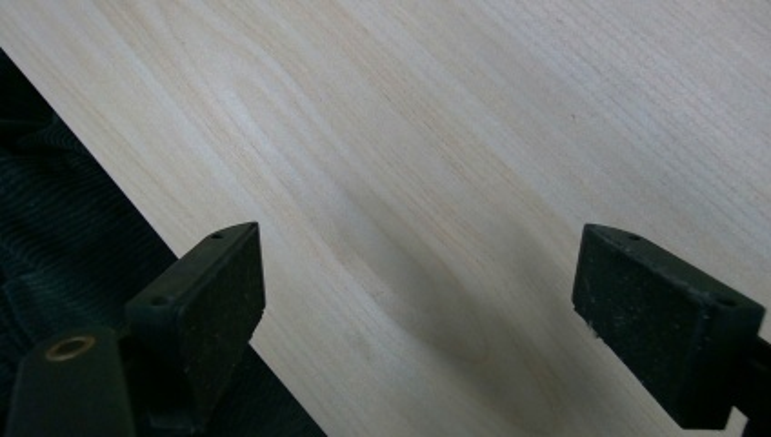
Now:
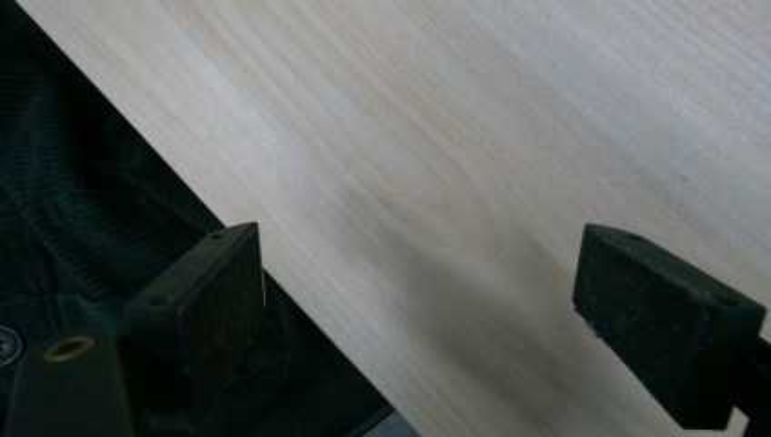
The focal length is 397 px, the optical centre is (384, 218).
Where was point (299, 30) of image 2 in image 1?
[299, 123]
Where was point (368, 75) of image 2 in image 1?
[365, 173]
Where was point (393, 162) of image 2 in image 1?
[387, 260]
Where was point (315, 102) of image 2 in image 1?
[312, 195]
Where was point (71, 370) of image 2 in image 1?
on the gripper
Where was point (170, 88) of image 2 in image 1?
[170, 167]
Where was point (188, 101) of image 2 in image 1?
[187, 181]
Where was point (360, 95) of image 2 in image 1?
[357, 192]
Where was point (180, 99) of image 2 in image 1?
[180, 179]
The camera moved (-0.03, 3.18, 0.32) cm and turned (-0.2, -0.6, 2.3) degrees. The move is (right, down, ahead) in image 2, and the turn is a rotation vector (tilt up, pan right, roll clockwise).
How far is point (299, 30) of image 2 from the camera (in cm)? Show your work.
Same point in image 1: (299, 123)
Lens distortion: small
Corrected for the turn = (299, 123) rotated by (0.2, 0.6, -2.3) degrees = (300, 125)
Parallax in y = 125 - 30 = 95 px
Pixels from centre = 125 - 218 = -93 px
Depth = (focal length * move down - pixels from centre * move ahead) / parallax = (397 * 3.18 - (-93) * 0.32) / 95 = (1262.46 - (-29.76)) / 95 = 1292.22 / 95 = 13.6 cm
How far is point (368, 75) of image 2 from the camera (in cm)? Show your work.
Same point in image 1: (365, 173)
Lens distortion: small
Corrected for the turn = (365, 173) rotated by (0.2, 0.6, -2.3) degrees = (367, 172)
Parallax in y = 172 - 75 = 97 px
Pixels from centre = 172 - 218 = -46 px
Depth = (focal length * move down - pixels from centre * move ahead) / parallax = (397 * 3.18 - (-46) * 0.32) / 97 = (1262.46 - (-14.72)) / 97 = 1277.18 / 97 = 13.2 cm
